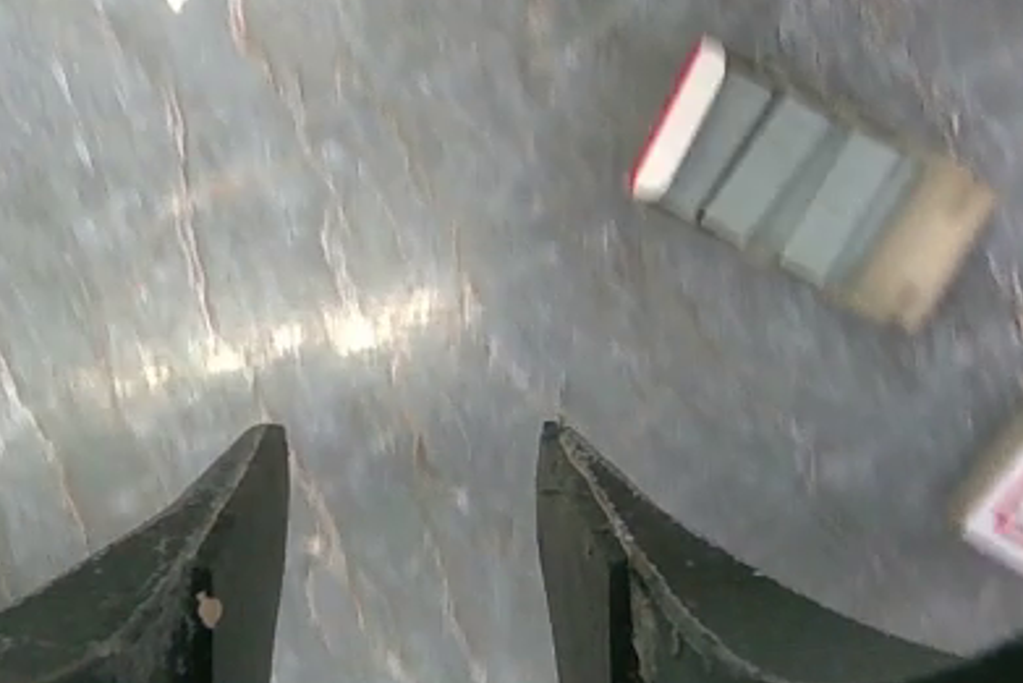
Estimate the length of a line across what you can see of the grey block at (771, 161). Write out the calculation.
True size ≈ 3.5 cm
Endpoints: (723, 233), (808, 108)
Apparent size = √((808 − 723)² + (233 − 108)²) = 151 px
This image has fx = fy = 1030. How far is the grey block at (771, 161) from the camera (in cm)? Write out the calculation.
Depth = focal length × true size / apparent size = 1030 × 3.5 / 151 = 23.9 cm
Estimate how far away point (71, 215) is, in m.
0.29
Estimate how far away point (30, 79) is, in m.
0.28
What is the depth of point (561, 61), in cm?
25.8
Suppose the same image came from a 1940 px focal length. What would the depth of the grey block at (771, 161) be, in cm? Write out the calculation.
Depth = focal length × true size / apparent size = 1940 × 3.5 / 151 = 45.0 cm
